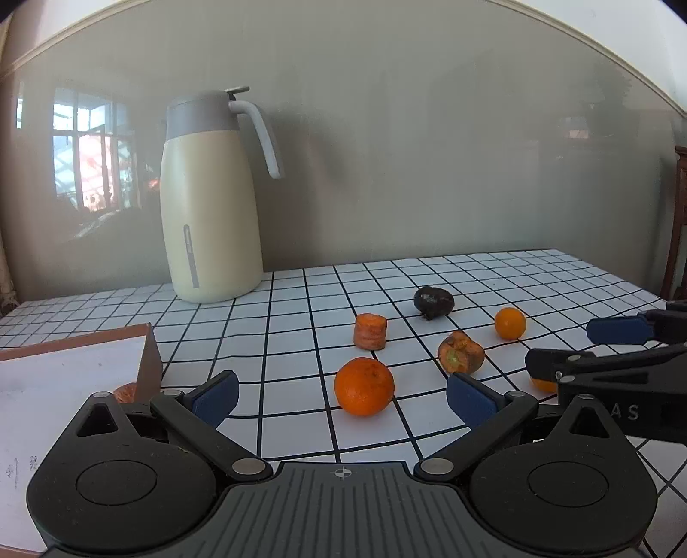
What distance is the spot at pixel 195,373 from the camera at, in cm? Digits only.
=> 25.4
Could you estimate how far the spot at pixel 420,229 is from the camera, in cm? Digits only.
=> 55.6
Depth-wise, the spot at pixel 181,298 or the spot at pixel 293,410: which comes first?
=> spot at pixel 293,410
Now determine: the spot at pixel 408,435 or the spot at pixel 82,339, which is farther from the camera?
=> spot at pixel 82,339
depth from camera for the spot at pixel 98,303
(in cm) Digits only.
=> 40.4
